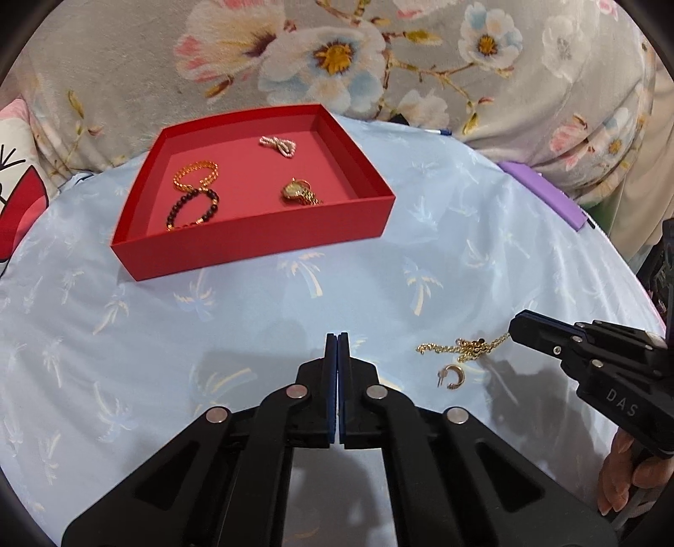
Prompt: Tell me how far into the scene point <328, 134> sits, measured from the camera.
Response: Approximately 32 centimeters

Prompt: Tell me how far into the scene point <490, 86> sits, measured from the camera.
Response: Approximately 37 centimeters

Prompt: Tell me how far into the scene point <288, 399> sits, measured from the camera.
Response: Approximately 7 centimeters

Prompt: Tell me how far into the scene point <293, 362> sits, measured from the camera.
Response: Approximately 15 centimeters

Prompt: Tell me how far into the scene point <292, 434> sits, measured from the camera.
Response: Approximately 6 centimeters

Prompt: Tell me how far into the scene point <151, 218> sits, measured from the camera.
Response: Approximately 23 centimeters

